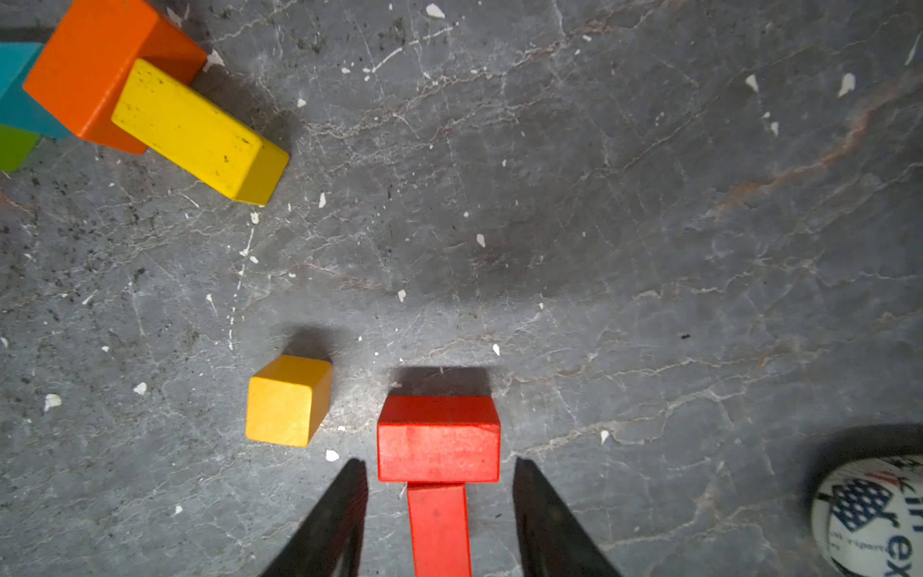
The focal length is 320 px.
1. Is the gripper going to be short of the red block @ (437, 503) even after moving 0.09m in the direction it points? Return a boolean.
false
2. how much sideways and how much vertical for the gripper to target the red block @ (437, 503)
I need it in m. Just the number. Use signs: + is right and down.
-0.006, +0.073
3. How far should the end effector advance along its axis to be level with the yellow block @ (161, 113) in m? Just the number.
0.087
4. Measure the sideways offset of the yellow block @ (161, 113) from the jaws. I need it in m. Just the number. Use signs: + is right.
-0.121
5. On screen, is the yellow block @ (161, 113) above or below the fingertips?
above
